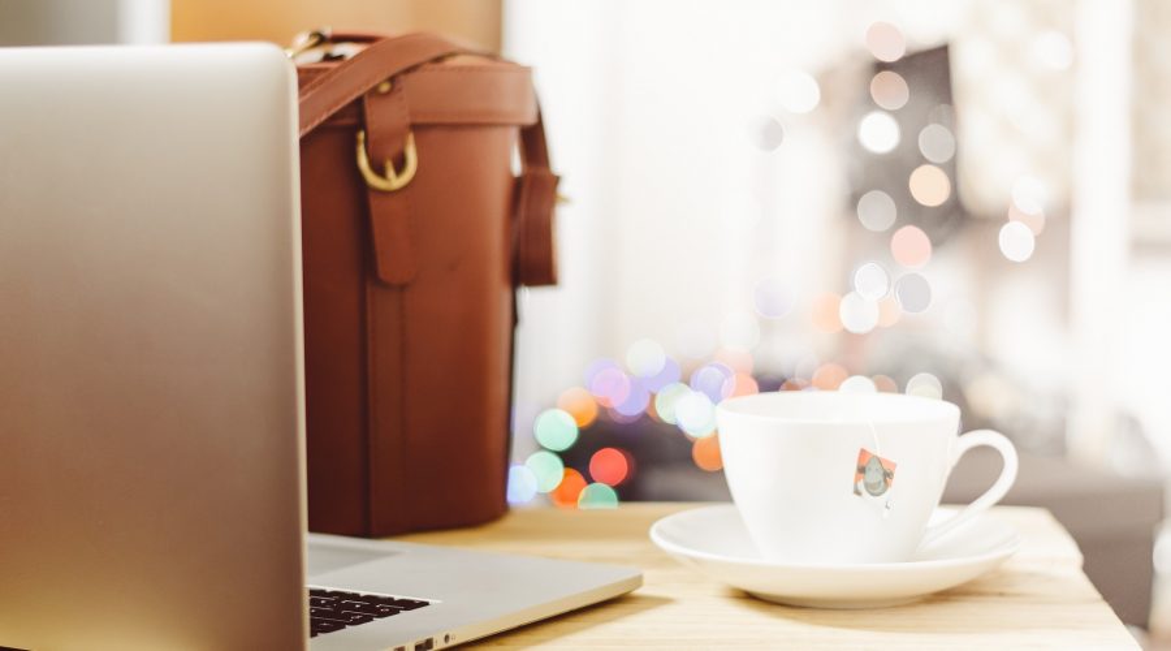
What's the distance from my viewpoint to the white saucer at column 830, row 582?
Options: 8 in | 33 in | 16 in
33 in
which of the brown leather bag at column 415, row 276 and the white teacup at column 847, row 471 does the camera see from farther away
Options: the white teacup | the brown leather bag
the brown leather bag
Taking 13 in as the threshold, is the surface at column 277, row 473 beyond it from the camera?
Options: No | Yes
Yes
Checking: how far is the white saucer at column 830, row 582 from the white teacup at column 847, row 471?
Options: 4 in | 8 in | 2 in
2 in
